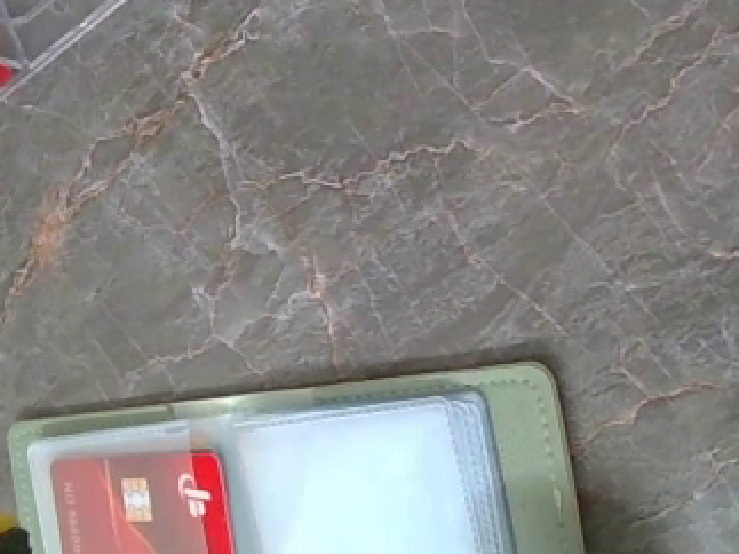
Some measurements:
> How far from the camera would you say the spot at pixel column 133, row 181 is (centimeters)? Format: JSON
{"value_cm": 23.5}
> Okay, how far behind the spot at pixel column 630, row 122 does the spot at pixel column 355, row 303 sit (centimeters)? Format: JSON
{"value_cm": 3.5}
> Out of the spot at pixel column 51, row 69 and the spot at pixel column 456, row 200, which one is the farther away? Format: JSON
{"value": "spot at pixel column 51, row 69"}
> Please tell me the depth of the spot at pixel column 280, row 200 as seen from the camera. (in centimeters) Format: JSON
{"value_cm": 21.4}
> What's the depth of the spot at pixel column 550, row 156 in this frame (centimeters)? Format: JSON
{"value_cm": 18.1}
